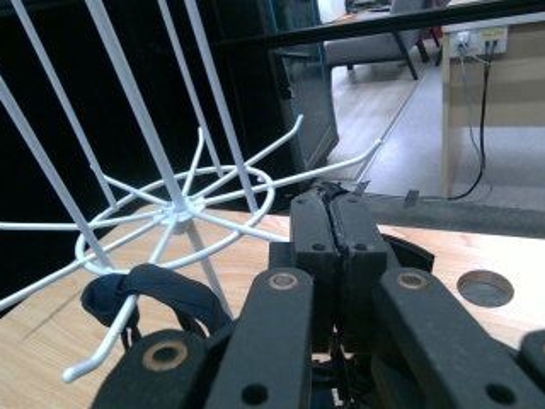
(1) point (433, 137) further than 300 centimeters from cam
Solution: no
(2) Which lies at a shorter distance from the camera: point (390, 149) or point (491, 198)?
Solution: point (491, 198)
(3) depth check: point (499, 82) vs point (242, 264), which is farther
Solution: point (499, 82)
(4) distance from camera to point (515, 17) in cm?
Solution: 105.3
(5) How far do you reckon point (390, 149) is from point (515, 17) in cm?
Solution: 98.6
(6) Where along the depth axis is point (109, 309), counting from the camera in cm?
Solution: 12.7
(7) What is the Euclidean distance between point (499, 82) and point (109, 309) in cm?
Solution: 139.5
